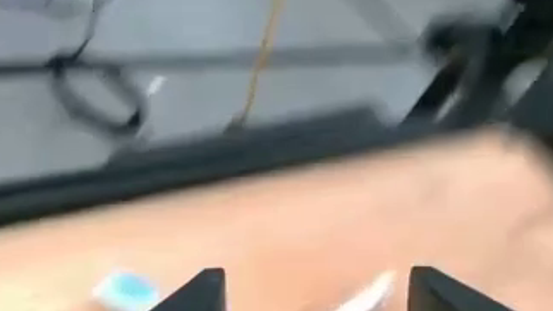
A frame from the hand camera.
How far away from the viewer does the spot at pixel (24, 310) sit? Roughly is fine.
Answer:
approx. 28 cm
From the camera's point of view, is the spot at pixel (201, 109) or the spot at pixel (493, 176) farther away?
Answer:
the spot at pixel (201, 109)
Verify: the spot at pixel (23, 103) has smaller depth from the camera than the spot at pixel (272, 174). True or false?
Answer:
false
Depth reading at the spot at pixel (145, 158)? Roughly is fine.
Answer:
approx. 38 cm
How much is the distance from the spot at pixel (24, 310) to the spot at pixel (201, 109)? Roughly is fine.
Answer:
approx. 160 cm
Measure the spot at pixel (23, 103) to the spot at pixel (145, 158), straight line. Roughly is fine.
Answer:
approx. 134 cm
depth from camera for the spot at pixel (88, 31)
Roughly is fine.
Answer:
approx. 192 cm
